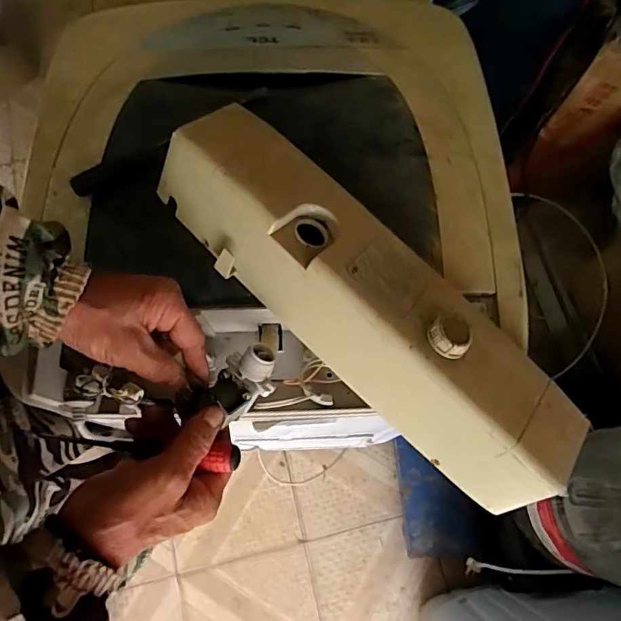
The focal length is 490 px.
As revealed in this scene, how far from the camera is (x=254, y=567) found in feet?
3.771

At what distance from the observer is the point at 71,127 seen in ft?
1.694

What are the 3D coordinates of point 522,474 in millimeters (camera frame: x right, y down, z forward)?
(162, 126, 375)

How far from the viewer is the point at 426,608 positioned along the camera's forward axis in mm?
1146

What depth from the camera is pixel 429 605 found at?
1142 mm

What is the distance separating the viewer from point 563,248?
1.208 meters

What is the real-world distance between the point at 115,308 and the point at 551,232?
116.2cm

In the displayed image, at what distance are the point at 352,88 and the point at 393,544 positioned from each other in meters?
1.047

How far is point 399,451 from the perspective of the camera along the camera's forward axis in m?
1.115

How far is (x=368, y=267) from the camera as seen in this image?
1.318ft

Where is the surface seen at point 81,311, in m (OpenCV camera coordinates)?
(-0.155, 0.001, 0.332)

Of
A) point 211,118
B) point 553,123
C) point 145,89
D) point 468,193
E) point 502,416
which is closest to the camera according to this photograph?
point 502,416

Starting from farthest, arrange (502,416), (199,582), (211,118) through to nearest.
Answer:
1. (199,582)
2. (211,118)
3. (502,416)

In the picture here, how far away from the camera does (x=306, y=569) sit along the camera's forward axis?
114.6 cm

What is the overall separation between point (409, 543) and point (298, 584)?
0.900ft

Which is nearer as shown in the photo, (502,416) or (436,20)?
(502,416)

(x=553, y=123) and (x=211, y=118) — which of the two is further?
(x=553, y=123)

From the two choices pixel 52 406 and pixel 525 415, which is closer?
pixel 525 415

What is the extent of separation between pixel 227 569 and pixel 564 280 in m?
1.071

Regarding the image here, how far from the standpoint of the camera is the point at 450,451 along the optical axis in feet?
1.337

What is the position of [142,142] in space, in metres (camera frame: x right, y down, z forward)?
(-0.170, -0.171, 0.498)

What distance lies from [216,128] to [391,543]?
1080mm

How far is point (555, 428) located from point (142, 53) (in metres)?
0.571
